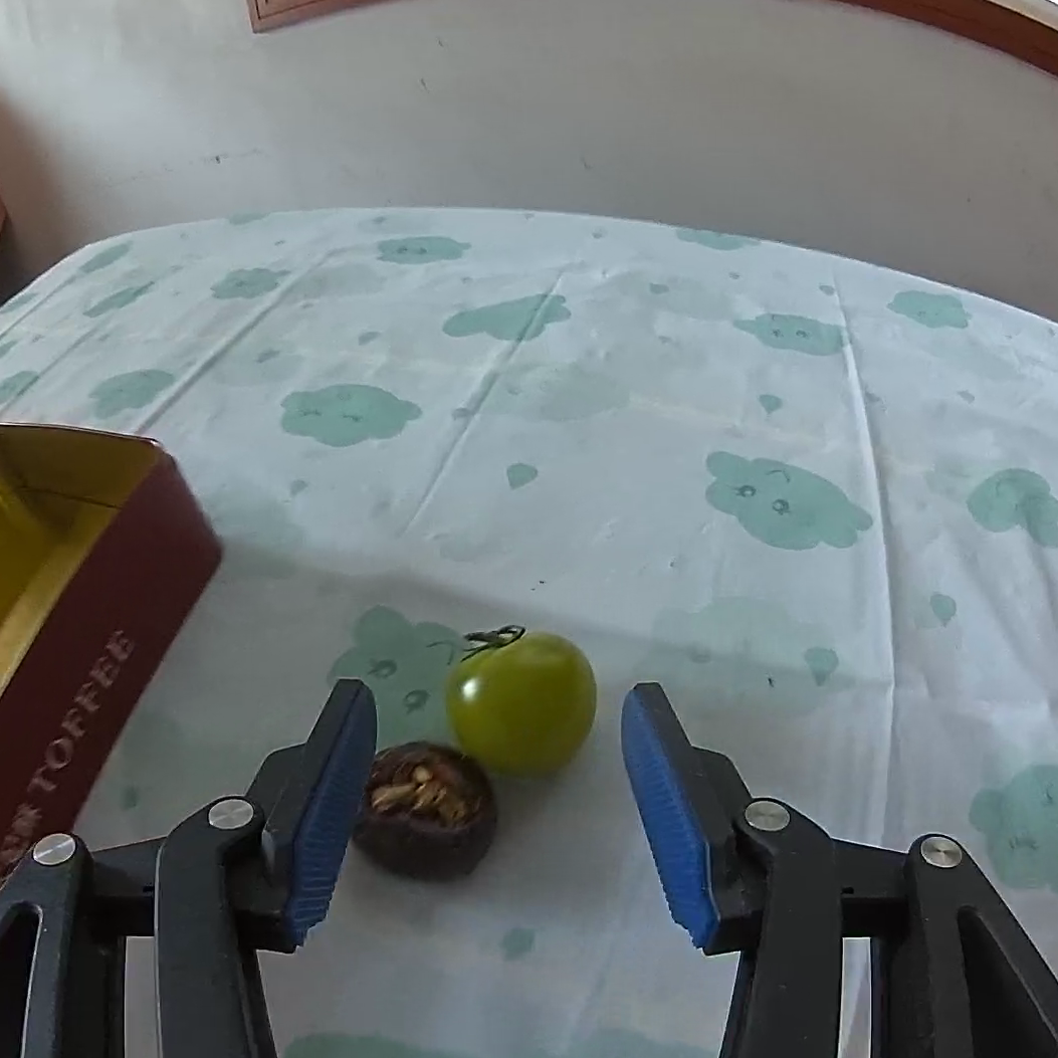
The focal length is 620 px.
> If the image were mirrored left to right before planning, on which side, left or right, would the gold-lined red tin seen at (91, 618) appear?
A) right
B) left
A
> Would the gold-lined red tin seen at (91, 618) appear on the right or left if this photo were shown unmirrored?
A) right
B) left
B
